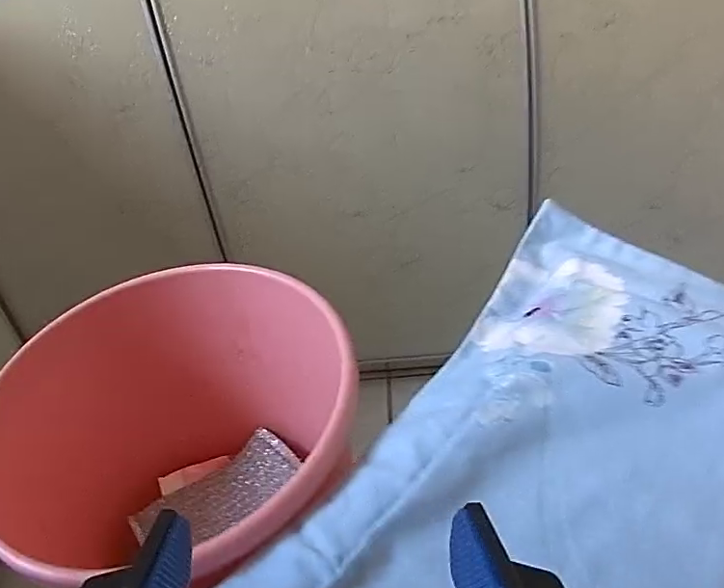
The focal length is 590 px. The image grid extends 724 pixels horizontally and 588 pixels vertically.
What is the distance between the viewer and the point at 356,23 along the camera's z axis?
1.900 ft

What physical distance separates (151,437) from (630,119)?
2.004ft

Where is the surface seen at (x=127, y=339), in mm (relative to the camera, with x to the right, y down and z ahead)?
(-156, 28, 375)

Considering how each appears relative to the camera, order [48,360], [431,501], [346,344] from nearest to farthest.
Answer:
[431,501]
[346,344]
[48,360]

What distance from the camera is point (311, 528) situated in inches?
8.58

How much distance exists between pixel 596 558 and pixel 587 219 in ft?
1.940

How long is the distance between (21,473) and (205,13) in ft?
1.605

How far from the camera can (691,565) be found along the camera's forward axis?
0.187 metres

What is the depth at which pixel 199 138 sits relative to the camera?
65.7 cm

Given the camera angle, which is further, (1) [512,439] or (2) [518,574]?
(1) [512,439]

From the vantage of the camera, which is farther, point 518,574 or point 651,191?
point 651,191

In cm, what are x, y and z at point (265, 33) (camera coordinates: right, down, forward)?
(-9.7, -28.0, 58.5)

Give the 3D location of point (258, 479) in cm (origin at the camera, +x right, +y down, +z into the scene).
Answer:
(-7.1, 12.8, 39.4)

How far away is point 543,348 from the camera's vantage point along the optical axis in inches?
10.84

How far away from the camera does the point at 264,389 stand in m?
0.406

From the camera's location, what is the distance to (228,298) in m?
0.370

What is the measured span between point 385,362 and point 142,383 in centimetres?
52.5

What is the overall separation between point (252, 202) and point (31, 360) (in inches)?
16.54

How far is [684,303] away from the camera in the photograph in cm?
28.4

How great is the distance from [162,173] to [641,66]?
577mm

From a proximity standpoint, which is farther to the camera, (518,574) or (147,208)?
(147,208)

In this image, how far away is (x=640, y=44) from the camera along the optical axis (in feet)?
1.888

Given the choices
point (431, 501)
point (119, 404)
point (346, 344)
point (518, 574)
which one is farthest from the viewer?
point (119, 404)
